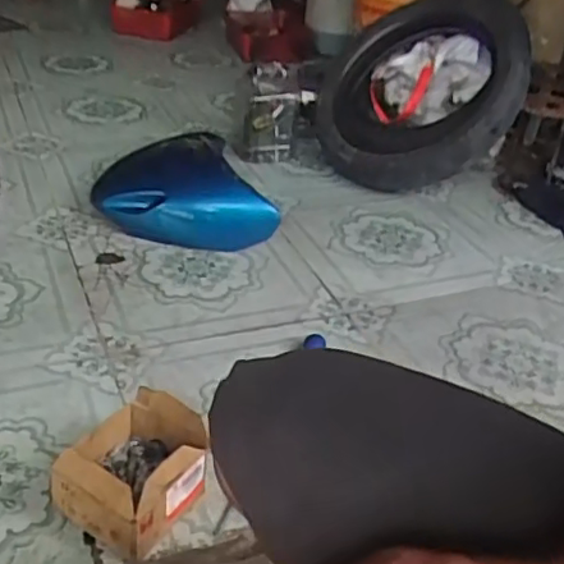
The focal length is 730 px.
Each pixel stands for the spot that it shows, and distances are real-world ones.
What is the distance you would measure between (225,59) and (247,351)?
61.94 inches

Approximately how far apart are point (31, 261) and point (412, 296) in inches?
26.26

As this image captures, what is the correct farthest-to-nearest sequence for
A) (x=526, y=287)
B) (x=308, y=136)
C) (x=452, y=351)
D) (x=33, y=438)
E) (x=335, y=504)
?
(x=308, y=136)
(x=526, y=287)
(x=452, y=351)
(x=33, y=438)
(x=335, y=504)

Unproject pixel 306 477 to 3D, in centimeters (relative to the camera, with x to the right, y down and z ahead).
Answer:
(1.3, 10.7, 39.8)

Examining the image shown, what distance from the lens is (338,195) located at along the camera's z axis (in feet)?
5.203

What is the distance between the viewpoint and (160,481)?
77.7cm

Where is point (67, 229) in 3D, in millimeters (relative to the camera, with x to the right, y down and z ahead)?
(-406, -99, 1370)

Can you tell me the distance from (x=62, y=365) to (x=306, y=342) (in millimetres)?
361

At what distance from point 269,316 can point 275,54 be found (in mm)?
1631

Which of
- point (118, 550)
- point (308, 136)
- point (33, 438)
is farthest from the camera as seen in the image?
point (308, 136)

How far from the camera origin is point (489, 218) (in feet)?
5.044

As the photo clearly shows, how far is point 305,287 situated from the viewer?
1.259 metres

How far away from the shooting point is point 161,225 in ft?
4.476

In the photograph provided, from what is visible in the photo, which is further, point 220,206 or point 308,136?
point 308,136

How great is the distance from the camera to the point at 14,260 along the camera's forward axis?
1.258m

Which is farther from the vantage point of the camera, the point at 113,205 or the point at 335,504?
the point at 113,205

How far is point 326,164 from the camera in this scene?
1.708 metres

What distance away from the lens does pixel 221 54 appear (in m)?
2.445

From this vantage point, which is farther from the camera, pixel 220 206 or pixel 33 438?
pixel 220 206

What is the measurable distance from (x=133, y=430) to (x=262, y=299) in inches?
15.42

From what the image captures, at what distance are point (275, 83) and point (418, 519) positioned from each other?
1395 millimetres

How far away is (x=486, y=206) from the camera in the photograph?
5.243 feet

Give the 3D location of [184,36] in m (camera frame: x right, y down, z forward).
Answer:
(-0.343, -0.866, 2.563)
